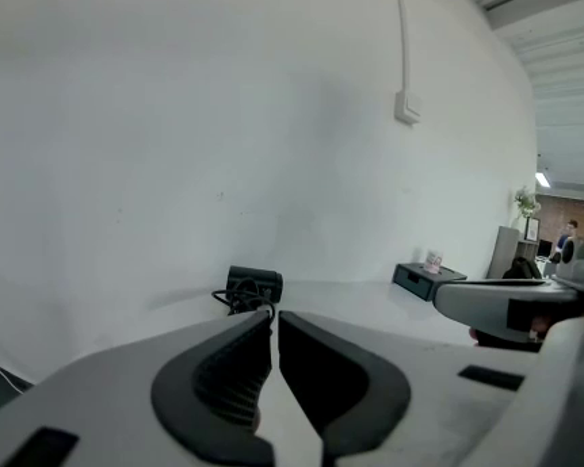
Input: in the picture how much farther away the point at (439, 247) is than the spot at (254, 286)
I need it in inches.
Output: 15.0 inches
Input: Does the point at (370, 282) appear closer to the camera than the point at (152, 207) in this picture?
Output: no
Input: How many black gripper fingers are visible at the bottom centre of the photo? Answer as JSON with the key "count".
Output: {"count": 2}
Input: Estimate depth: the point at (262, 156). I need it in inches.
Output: 17.9 inches
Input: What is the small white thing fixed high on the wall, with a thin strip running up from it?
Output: It looks like a wall-mounted electrical box or switch with a cable cover above it.
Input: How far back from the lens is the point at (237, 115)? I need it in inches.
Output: 16.1 inches
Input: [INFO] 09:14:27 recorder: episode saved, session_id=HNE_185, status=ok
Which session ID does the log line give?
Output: HNE_185
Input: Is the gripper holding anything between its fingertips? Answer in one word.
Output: No
